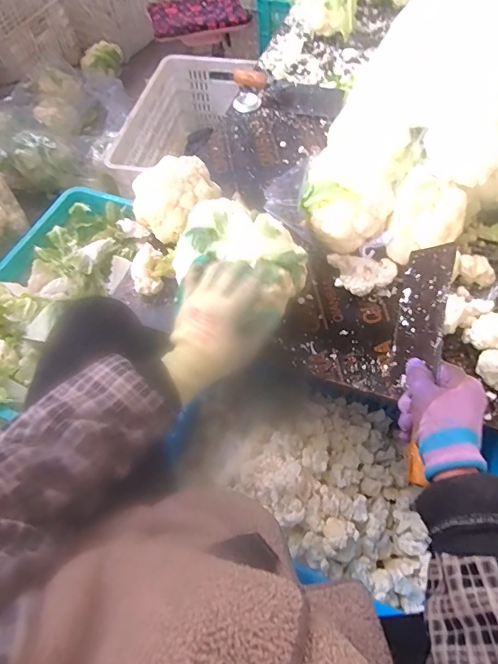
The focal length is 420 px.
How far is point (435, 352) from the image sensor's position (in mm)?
464

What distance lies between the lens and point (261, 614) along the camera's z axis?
23.8 cm

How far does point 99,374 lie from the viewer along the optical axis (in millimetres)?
423

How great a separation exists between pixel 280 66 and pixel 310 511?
1.03 m

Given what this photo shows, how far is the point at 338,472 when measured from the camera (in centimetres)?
70.5

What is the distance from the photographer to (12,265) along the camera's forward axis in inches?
35.77

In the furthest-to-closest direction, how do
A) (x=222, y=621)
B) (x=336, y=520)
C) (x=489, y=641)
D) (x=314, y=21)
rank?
1. (x=314, y=21)
2. (x=336, y=520)
3. (x=489, y=641)
4. (x=222, y=621)

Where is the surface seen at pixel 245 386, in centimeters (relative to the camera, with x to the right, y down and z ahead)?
(-0.8, 11.6, 88.5)

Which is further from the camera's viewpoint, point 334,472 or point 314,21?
point 314,21

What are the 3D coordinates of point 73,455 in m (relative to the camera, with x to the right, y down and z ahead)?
(-0.156, 0.109, 0.369)

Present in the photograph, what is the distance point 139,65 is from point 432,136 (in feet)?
4.87

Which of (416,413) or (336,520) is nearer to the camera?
(416,413)

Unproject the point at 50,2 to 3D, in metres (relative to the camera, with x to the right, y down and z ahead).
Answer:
(-0.727, -1.207, 1.524)

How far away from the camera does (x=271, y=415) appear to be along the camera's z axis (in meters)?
0.85

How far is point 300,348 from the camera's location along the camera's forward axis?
2.070ft

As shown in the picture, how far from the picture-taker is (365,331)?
643mm

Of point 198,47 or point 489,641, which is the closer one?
point 489,641

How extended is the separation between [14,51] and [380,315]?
5.363 feet

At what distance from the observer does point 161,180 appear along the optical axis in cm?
69.5

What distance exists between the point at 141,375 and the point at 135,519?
0.444ft

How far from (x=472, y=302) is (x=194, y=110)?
1236 millimetres

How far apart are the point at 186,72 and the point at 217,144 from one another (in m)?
0.60

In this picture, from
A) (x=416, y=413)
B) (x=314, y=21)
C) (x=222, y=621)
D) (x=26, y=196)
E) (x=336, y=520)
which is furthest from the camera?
(x=26, y=196)
